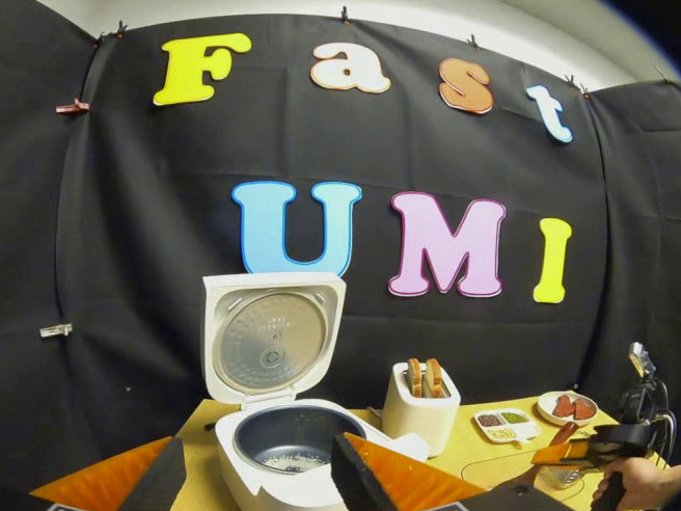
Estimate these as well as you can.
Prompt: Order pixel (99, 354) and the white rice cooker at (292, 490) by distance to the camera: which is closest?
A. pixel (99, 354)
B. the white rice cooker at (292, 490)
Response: B

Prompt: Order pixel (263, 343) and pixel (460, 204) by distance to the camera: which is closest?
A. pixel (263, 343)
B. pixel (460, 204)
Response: A

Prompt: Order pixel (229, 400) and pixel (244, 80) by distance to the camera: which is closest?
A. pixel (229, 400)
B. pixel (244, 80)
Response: A

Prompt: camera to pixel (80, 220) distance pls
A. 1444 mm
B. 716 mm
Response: B

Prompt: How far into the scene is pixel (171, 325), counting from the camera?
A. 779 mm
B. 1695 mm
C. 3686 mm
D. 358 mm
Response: A

